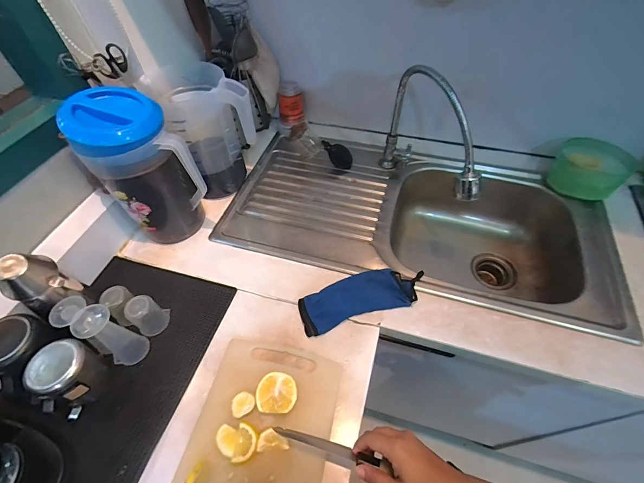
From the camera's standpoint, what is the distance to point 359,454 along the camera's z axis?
0.43 m

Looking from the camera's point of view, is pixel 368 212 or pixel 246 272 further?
pixel 368 212

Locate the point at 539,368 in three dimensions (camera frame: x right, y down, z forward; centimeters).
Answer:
(36.3, 21.3, 53.2)

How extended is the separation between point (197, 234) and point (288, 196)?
234mm

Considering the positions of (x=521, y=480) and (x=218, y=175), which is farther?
(x=521, y=480)

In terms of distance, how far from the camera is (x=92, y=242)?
2.144 ft

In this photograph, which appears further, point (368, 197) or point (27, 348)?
point (368, 197)

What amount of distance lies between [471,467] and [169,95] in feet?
5.30

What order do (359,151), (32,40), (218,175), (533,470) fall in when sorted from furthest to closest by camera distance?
(533,470) → (359,151) → (218,175) → (32,40)

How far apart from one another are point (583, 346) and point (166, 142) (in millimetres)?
813

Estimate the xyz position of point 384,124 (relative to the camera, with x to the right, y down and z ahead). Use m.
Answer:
(0.174, -0.326, 0.887)

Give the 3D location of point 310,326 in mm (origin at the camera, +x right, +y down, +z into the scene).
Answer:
(-20, 155, 581)

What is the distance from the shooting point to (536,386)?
61.0cm

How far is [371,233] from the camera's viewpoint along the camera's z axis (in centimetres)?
72.3

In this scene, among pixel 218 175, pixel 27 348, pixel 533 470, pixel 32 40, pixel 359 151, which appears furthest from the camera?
pixel 533 470

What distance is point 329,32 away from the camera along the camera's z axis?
824 millimetres

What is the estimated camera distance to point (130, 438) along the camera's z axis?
0.49 m

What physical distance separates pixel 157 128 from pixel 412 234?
2.221 feet

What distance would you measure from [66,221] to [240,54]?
0.51 m

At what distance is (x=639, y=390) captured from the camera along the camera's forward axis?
0.51 meters

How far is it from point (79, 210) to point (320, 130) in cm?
67.6

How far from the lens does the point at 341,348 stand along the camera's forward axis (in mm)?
569

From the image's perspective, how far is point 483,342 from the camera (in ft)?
1.82
